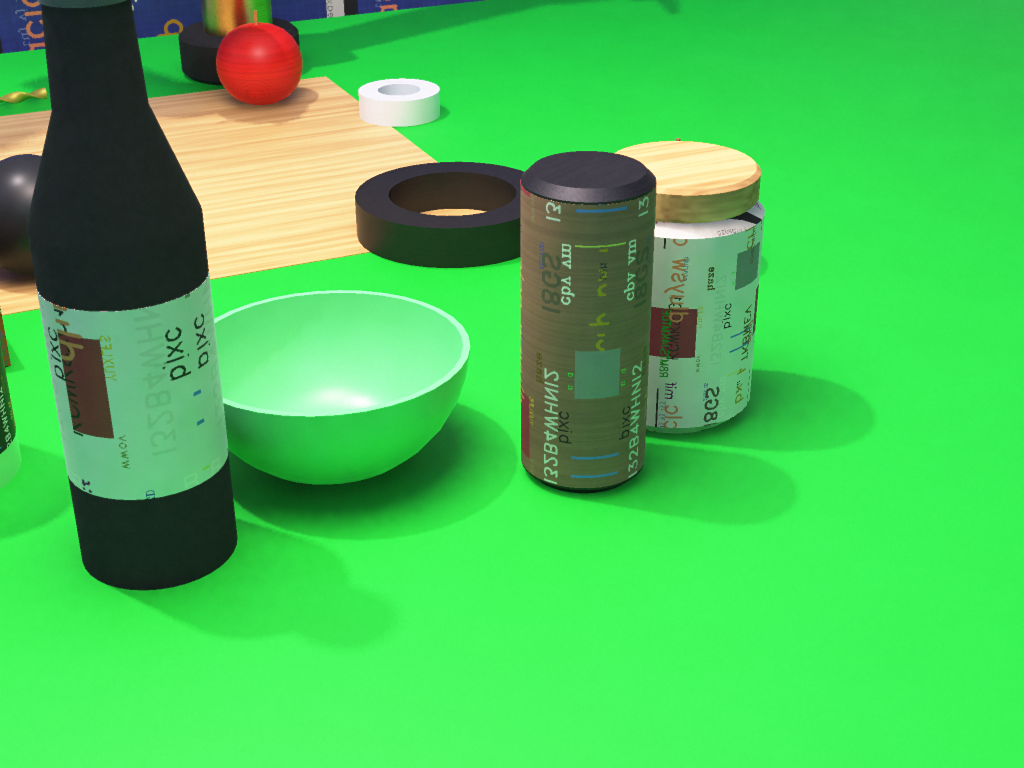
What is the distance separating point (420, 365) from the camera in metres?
0.656

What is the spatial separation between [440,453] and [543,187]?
142mm

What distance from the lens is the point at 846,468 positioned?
0.624 metres

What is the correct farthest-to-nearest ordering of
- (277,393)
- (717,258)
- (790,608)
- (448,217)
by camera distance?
(448,217) → (277,393) → (717,258) → (790,608)

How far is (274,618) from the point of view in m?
0.530

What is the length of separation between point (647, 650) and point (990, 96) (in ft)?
2.497

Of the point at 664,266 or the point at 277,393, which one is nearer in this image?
the point at 664,266

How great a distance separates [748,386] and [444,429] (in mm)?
139

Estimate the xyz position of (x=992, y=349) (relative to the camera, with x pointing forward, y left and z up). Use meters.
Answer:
(0.727, -0.241, 0.017)

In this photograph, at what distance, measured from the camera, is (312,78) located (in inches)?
46.24

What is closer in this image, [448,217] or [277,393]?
[277,393]

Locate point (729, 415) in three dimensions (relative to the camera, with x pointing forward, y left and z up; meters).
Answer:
(0.651, -0.098, -0.014)

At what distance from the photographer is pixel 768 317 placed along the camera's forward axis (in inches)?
30.01

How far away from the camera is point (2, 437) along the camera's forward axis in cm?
60.7

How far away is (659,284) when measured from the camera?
61.4 centimetres

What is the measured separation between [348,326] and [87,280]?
0.635ft

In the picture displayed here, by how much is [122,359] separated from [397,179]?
1.326 ft

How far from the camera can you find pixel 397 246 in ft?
2.704

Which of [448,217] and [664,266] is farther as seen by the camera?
[448,217]

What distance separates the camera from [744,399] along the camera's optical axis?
25.89 inches

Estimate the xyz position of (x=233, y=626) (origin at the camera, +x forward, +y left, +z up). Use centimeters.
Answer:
(52.6, 10.1, -8.8)

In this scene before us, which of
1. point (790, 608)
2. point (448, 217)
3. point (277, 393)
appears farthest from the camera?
point (448, 217)

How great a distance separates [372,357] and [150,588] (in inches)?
6.60
